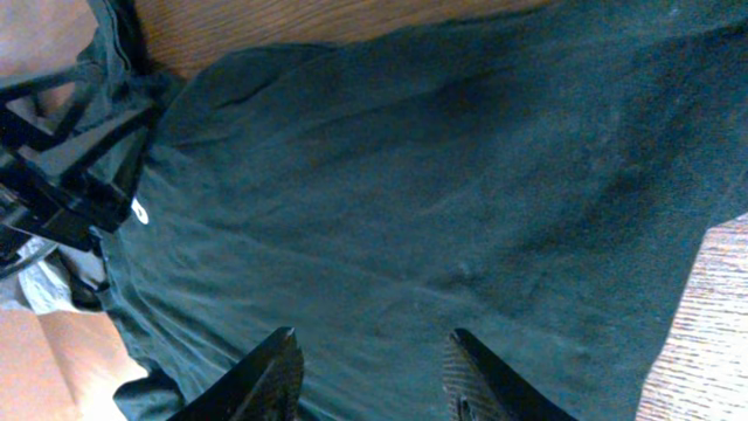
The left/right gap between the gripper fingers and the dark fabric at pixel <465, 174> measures 1.5 in to the right.
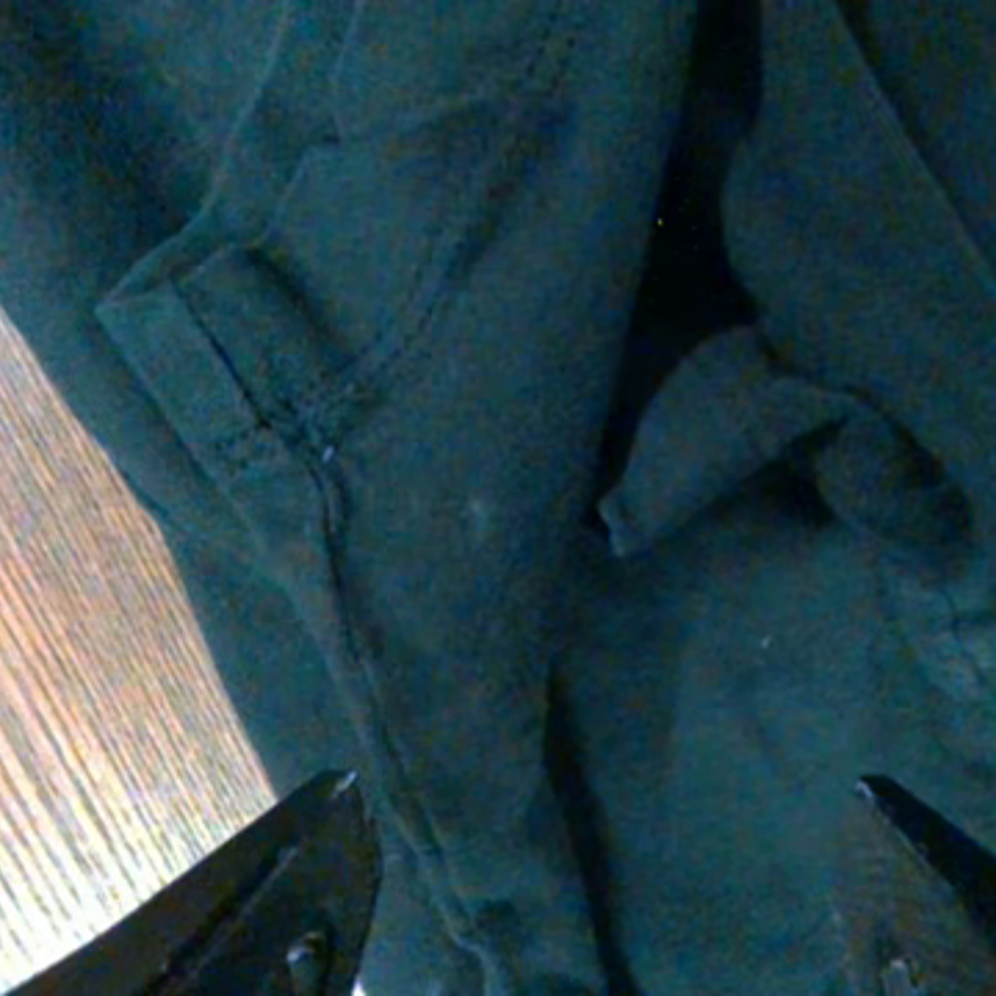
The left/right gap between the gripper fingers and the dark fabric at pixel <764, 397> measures 0.8 in to the right.
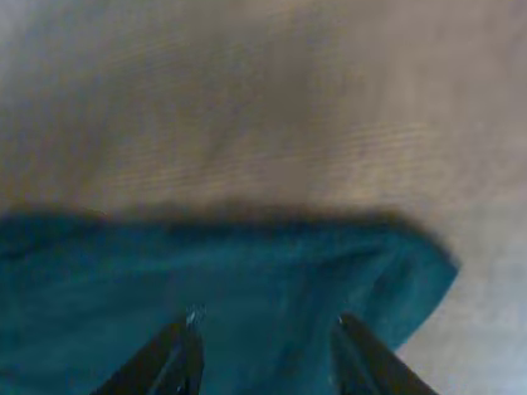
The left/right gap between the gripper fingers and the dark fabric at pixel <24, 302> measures 6.0 in to the left.
